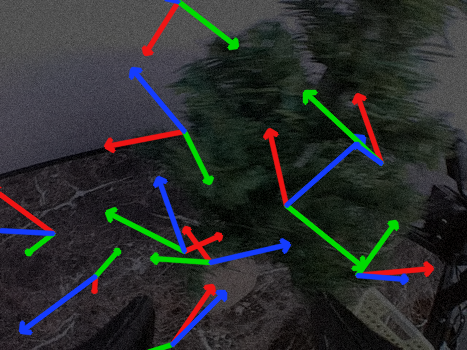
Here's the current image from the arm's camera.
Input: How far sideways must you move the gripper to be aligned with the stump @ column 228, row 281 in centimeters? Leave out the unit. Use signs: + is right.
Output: -0.2
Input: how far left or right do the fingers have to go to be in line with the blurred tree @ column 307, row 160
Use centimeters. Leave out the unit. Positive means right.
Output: 4.1
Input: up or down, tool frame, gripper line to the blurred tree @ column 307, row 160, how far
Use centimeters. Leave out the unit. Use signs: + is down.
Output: -4.1
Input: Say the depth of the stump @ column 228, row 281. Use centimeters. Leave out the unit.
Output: 32.5
